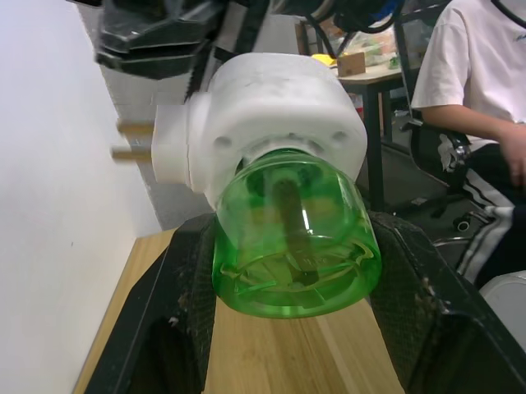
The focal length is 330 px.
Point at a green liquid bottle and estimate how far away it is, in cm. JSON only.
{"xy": [297, 254], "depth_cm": 7.1}
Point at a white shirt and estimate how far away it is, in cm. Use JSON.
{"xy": [473, 66], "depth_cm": 87.6}
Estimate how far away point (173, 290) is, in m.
0.062
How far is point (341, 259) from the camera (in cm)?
7.3
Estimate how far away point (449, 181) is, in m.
0.953
